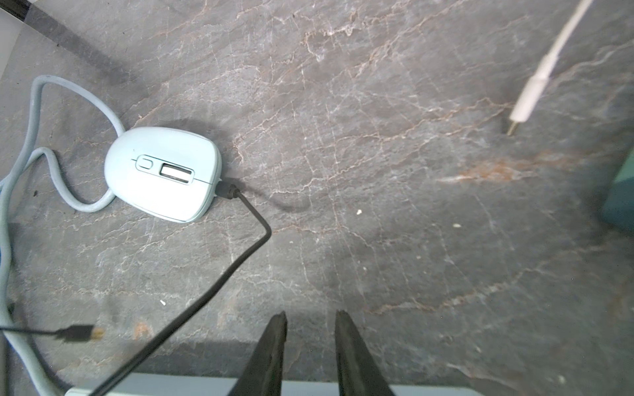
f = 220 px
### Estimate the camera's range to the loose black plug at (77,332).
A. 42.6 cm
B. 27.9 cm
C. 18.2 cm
C

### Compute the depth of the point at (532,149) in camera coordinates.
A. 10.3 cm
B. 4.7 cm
A

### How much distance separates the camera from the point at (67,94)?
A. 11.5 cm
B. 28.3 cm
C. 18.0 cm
B

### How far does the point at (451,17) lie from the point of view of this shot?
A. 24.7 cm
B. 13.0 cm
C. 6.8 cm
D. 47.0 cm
B

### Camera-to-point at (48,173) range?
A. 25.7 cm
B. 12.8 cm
A

